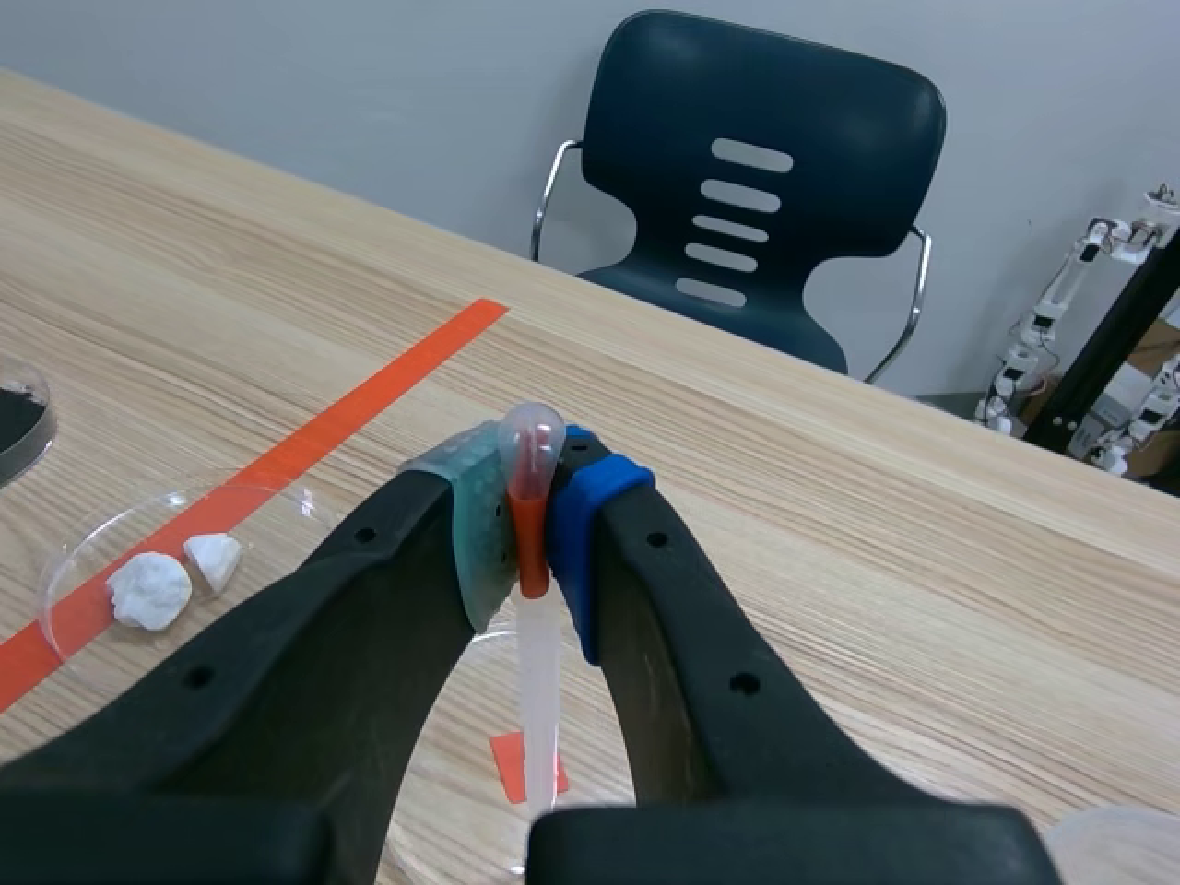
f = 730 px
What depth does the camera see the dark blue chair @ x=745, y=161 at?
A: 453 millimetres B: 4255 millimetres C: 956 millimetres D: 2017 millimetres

C

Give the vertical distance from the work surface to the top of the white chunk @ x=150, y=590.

16 millimetres.

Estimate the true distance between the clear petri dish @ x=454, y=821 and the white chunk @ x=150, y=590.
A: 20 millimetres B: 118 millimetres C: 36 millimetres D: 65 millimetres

B

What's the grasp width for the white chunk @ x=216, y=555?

14 millimetres.

